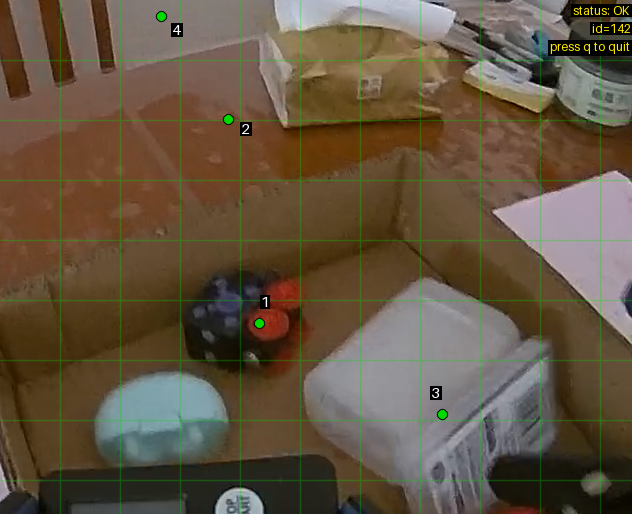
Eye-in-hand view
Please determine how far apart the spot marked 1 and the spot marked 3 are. 0.098 meters.
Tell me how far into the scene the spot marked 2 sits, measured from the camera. 0.528 meters.
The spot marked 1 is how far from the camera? 0.324 meters.
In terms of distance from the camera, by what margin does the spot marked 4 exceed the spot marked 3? 0.967 meters.
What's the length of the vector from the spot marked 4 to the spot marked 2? 0.825 meters.
